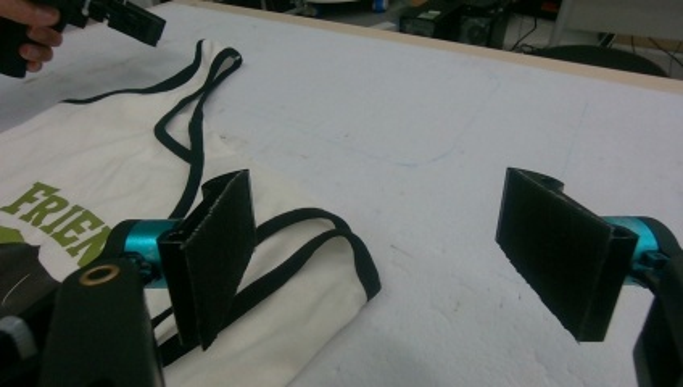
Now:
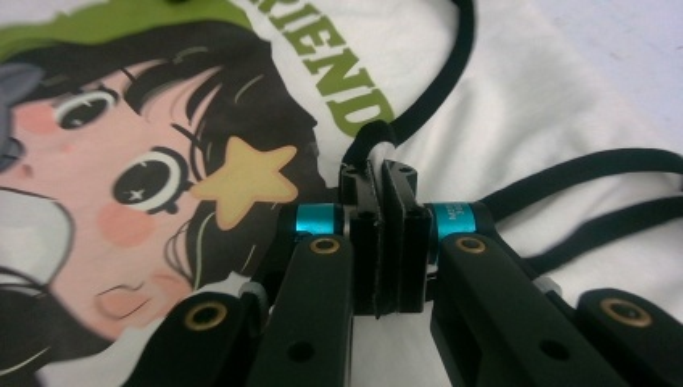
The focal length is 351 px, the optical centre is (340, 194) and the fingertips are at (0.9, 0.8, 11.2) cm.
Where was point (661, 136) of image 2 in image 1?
[325, 197]
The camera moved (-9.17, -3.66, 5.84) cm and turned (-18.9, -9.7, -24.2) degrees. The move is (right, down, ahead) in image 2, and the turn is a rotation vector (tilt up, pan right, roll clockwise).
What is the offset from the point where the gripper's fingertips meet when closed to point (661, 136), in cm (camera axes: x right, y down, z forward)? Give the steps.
Same point in image 1: (325, 197)
Lens distortion: small
With the camera's turn undone = (325, 197) rotated by (18.9, 9.7, 24.2) degrees = (410, 86)
Disparity in x = 410 - 661 = -251 px
Pixels from centre = 410 - 340 = 70 px
Depth = (focal length · move right - pixels from centre · move ahead) / disparity = (351 · (-9.17) - 70 · 5.84) / (-251) = (-3218.67 - 408.8) / (-251) = -3627.47 / (-251) = 14.5 cm
Right of the camera = (x - centre x) · depth / focal length = (661 - 340) · 14.5 / 351 = 13.3 cm
Down from the camera = (y - centre y) · depth / focal length = (136 - 194) · 14.5 / 351 = -2.4 cm
From the fingertips = (right, down, depth) - fingertips = (13.3, -2.4, 14.5) - (0.9, 0.8, 11.2) = (12.4, -3.2, 3.3) cm
Is that point where the fingertips would close? no
